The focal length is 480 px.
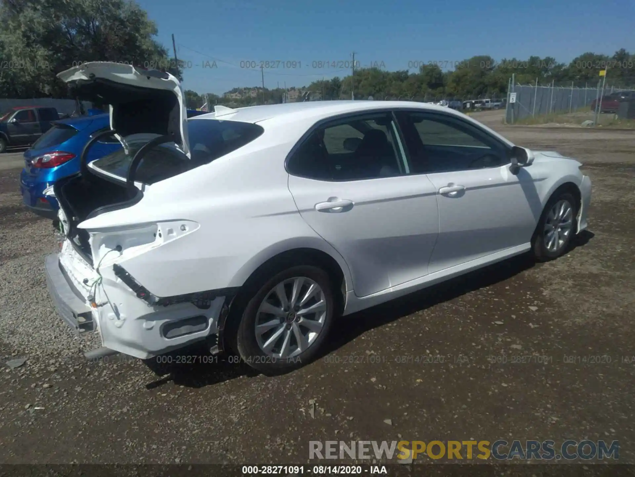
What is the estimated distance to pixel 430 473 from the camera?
2359mm

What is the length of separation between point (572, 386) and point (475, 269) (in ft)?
4.35

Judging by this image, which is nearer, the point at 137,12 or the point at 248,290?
the point at 248,290

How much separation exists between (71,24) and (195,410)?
34.7 metres

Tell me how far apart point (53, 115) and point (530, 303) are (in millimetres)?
20584

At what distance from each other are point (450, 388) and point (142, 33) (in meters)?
35.4

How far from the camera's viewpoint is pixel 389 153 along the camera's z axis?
3592 mm

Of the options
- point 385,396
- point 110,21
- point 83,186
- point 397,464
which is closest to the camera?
point 397,464

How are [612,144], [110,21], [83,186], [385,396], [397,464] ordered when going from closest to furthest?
1. [397,464]
2. [385,396]
3. [83,186]
4. [612,144]
5. [110,21]

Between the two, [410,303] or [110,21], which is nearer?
[410,303]

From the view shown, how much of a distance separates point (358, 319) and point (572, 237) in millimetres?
2731

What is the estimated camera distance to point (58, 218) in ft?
12.1

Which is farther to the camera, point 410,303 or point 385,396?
point 410,303

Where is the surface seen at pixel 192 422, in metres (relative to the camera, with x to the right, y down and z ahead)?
(-0.71, 1.05, 2.73)

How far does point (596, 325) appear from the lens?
365 cm

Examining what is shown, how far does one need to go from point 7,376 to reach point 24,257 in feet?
8.97

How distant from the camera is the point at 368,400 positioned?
2.88 meters

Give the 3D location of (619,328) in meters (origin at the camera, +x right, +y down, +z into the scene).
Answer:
(2.27, 0.68, 3.59)

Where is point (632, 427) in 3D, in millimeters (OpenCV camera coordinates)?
(1694, 1016, 2568)

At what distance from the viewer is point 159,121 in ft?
10.6

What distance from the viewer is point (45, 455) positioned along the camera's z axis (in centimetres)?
251

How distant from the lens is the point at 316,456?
98.0 inches

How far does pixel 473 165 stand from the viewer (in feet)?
13.1
